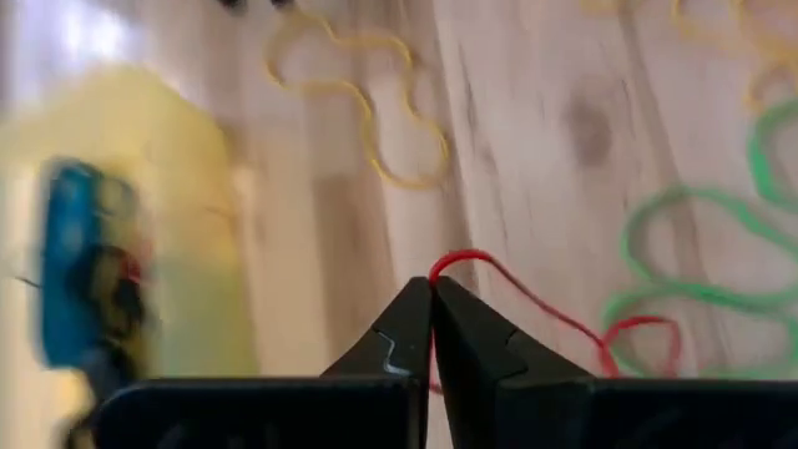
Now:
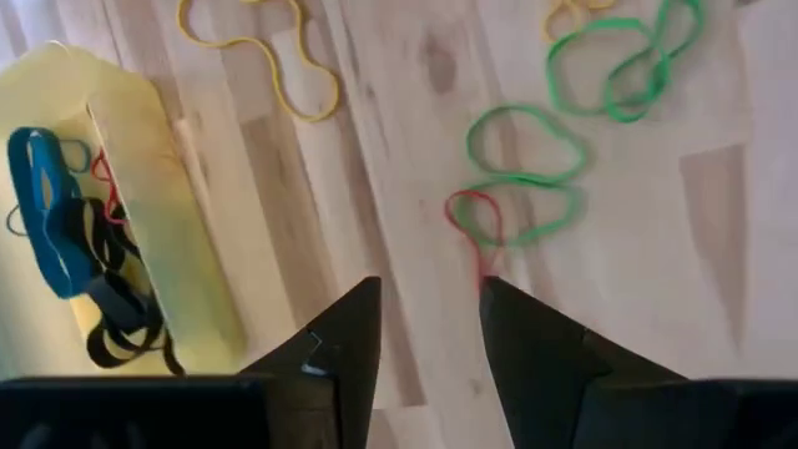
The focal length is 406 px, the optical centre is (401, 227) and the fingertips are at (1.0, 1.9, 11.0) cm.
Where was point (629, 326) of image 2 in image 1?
out of view
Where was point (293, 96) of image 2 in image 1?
[386, 153]
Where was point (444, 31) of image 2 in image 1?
[598, 89]
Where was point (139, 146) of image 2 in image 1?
[187, 192]
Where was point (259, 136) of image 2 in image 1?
[335, 196]
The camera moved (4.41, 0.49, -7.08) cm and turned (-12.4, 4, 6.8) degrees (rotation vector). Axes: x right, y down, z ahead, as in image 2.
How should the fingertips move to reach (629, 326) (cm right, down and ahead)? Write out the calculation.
Match in image 1: out of view, so can't triangulate
Depth by eye: about 24.9 cm
Right of the camera = (x - centre x) * depth / focal length = (629 - 401) * 24.9 / 406 = 14.0 cm
Down from the camera = (y - centre y) * depth / focal length = (326 - 227) * 24.9 / 406 = 6.1 cm
Offset = (right, down, depth) - fingertips = (14.0, 6.1, 24.9) - (1.0, 1.9, 11.0) = (13.0, 4.2, 13.9) cm
Between the fingers? no
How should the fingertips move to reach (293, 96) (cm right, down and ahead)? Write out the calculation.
Match in image 1: (386, 153)
Lens distortion: small
Corrected for the turn = (386, 153) rotated by (12.4, -4, -6.8) degrees = (341, 61)
Shift in x = 341 - 293 = 48 px
Pixels from centre = 341 - 401 = -60 px
Depth = (focal length * move right - pixels from centre * move ahead) / shift = (406 * 4.41 - (-60) * (-7.08)) / 48 = (1790.46 - 424.8) / 48 = 1365.66 / 48 = 28.5 cm
Right of the camera = (x - centre x) * depth / focal length = (293 - 401) * 28.5 / 406 = -7.6 cm
Down from the camera = (y - centre y) * depth / focal length = (96 - 227) * 28.5 / 406 = -9.2 cm
Offset = (right, down, depth) - fingertips = (-7.6, -9.2, 28.5) - (1.0, 1.9, 11.0) = (-8.6, -11.1, 17.5) cm
Between the fingers? no
